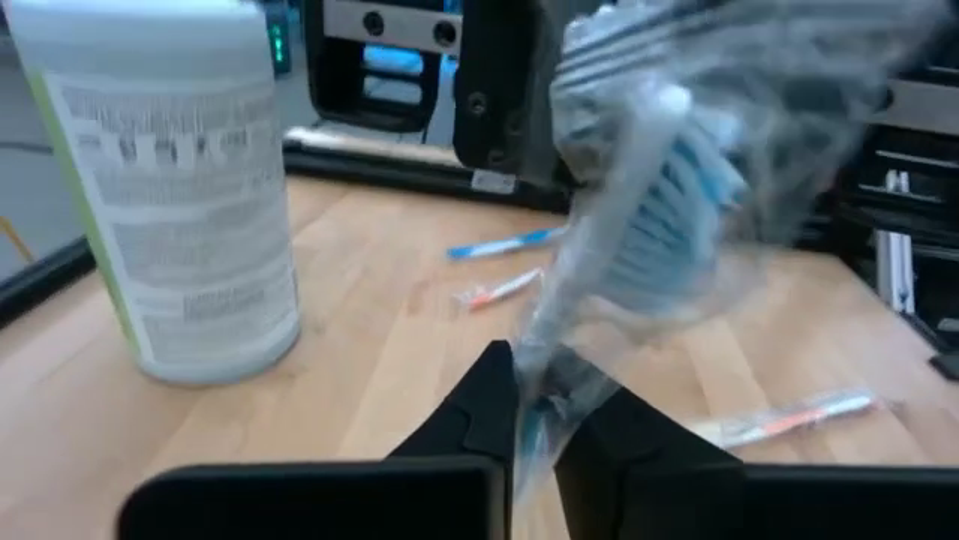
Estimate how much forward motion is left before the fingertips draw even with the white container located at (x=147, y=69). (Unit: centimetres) 12.8
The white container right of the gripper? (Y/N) N
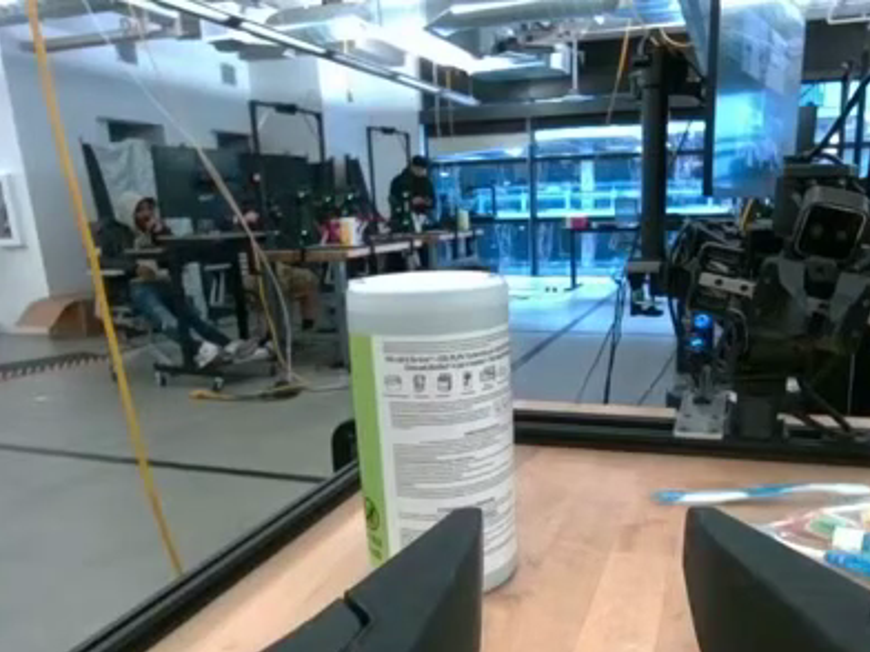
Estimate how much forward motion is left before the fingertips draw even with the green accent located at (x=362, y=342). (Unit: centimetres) 34.1
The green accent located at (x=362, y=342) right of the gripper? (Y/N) N
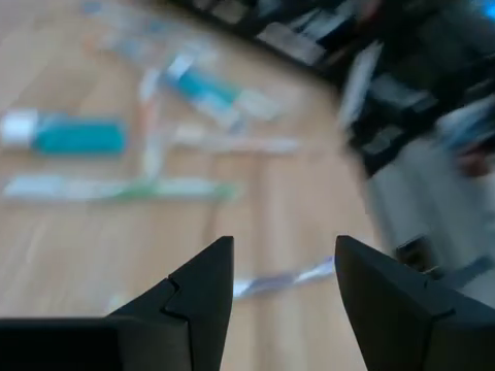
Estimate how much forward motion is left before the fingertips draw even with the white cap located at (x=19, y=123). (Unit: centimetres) 15.7
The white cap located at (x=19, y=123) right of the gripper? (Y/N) N
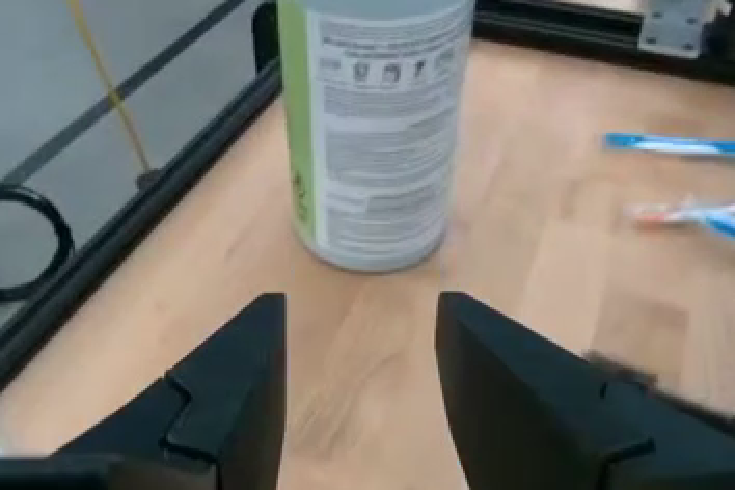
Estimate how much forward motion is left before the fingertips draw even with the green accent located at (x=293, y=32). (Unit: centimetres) 26.4
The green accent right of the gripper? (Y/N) N
